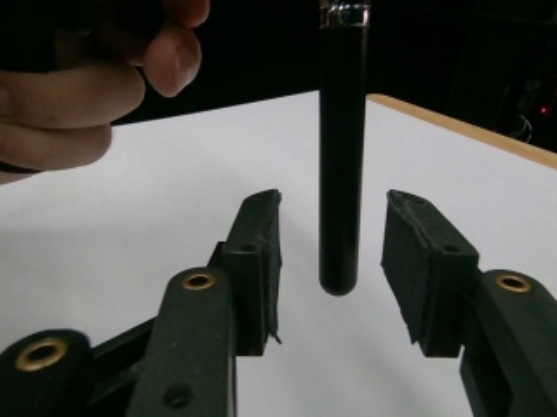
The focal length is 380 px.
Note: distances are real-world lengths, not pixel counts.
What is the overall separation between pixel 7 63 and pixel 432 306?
14.0 centimetres

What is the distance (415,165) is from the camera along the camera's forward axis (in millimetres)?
375

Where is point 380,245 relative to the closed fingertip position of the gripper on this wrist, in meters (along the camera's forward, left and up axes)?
(0.156, -0.058, -0.018)

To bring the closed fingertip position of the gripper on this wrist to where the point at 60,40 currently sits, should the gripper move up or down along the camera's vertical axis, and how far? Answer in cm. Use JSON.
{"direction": "up", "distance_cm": 6.5}

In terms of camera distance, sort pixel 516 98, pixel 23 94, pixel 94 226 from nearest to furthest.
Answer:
pixel 23 94 < pixel 94 226 < pixel 516 98

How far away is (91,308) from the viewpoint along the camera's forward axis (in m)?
0.22

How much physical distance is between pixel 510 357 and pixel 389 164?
34.2 cm

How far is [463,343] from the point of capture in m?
0.07

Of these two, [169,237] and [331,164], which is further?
[169,237]

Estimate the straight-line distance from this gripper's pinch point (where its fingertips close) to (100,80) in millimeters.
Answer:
93

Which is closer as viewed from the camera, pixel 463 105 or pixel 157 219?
pixel 157 219

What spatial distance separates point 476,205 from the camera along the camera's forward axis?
0.31 m

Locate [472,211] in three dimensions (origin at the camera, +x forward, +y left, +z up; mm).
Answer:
(304, -162, -2)

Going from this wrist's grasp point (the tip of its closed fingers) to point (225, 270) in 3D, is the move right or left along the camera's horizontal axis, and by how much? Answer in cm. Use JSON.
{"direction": "left", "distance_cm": 2.6}

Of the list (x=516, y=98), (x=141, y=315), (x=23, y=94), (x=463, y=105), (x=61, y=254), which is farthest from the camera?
(x=516, y=98)

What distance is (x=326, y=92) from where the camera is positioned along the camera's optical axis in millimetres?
92

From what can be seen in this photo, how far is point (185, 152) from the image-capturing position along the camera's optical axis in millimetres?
399

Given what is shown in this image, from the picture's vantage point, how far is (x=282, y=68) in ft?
4.09

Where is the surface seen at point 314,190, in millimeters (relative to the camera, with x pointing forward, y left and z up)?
(335, -32, 16)

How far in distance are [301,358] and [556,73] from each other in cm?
196.5

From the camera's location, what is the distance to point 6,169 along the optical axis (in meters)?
0.14

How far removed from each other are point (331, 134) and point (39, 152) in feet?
0.32

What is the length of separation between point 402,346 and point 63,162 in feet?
0.58

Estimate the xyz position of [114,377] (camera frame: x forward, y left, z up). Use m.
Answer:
(0.063, 0.027, -0.028)

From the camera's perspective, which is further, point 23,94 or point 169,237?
point 169,237

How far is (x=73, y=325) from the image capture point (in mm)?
212

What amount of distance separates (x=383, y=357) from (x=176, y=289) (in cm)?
15.3
